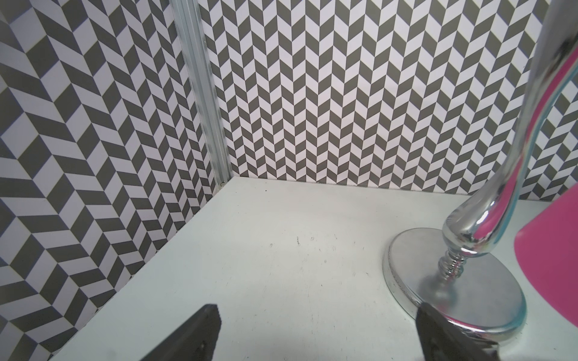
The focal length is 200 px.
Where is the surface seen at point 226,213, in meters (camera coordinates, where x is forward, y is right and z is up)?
(0.381, -0.140, -0.044)

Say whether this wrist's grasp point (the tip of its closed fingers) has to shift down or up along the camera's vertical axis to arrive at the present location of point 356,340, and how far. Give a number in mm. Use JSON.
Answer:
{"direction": "down", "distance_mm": 93}

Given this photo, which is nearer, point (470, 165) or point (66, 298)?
point (66, 298)

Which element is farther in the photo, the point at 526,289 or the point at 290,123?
the point at 290,123

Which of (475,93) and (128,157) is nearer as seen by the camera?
(128,157)

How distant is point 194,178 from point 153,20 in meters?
0.256

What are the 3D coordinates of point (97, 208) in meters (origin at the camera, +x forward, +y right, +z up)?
(0.262, -0.264, -0.024)

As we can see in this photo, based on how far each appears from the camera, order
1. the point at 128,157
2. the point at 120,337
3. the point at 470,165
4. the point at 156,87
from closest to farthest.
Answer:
the point at 120,337 < the point at 128,157 < the point at 156,87 < the point at 470,165

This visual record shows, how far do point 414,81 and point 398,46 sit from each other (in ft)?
0.216

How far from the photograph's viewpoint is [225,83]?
1.394 feet

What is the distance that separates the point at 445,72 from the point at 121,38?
50.8 cm

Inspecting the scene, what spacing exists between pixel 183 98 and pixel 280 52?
0.205 meters

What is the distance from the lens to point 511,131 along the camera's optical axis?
39.1 cm

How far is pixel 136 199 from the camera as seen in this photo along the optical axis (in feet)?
1.024

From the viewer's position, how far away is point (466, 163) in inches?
16.93

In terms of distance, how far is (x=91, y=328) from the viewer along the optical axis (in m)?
0.219

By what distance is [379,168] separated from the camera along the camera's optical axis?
46.2cm

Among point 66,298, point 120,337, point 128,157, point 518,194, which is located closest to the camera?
point 518,194

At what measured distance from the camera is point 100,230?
267 millimetres

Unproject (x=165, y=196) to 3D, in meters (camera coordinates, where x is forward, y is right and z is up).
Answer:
(0.365, -0.245, -0.014)

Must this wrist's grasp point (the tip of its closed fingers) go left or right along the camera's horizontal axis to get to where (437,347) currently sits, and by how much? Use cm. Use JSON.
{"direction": "right", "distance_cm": 4.8}

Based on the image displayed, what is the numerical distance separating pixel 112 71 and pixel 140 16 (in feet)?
0.314

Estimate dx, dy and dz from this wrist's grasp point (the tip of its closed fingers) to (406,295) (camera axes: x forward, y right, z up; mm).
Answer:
(136, 120, -63)

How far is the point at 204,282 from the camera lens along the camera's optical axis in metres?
0.260

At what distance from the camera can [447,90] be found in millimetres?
373

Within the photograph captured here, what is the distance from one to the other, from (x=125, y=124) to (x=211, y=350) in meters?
0.330

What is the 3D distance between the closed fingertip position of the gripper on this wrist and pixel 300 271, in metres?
0.186
